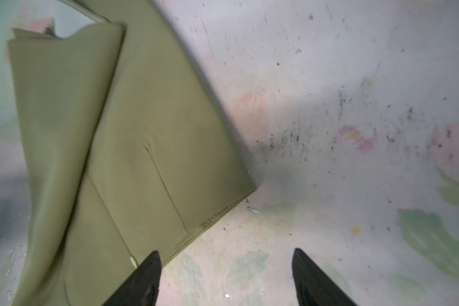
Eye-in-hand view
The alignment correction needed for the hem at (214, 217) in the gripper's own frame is 0.8 centimeters to the left and 4.0 centimeters down.
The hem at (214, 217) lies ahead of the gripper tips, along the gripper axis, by 6.7 centimeters.
